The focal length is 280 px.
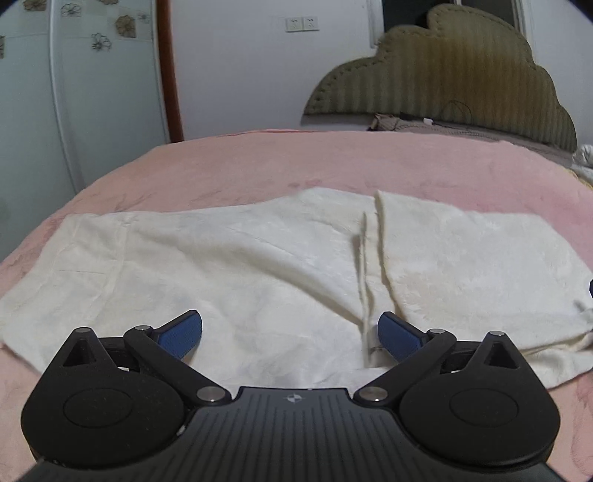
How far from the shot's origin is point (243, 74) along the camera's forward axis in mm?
1303

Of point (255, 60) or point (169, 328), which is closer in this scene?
point (169, 328)

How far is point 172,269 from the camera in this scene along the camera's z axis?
21.7cm

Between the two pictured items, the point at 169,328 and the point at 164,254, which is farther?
the point at 164,254

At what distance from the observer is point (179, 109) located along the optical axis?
1.42m

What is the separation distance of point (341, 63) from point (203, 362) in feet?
5.10

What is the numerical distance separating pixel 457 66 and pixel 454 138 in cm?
95.1

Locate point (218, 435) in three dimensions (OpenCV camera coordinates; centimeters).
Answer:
(-1.5, 3.9, 4.7)

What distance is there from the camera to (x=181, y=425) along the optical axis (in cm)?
5.0

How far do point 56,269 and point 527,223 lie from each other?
0.52 metres

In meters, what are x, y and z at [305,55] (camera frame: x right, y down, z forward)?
(0.072, -1.052, 1.224)

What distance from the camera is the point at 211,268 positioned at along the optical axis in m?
0.21

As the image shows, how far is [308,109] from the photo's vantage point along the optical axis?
135.2 cm

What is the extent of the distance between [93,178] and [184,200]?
2.764 ft

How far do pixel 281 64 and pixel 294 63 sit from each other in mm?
71

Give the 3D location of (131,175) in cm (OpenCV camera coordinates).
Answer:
(-32.3, -15.1, 47.4)

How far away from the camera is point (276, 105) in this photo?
1391mm

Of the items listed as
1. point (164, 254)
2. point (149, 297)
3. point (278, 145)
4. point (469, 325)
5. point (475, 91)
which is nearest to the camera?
point (469, 325)

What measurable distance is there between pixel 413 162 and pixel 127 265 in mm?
480

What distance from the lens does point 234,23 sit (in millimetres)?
1129

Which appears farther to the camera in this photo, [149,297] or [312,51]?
[312,51]

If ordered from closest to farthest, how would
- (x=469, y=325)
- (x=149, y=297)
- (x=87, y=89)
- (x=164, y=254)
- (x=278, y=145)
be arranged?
1. (x=469, y=325)
2. (x=149, y=297)
3. (x=164, y=254)
4. (x=278, y=145)
5. (x=87, y=89)

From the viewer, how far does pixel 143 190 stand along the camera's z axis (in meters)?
0.40
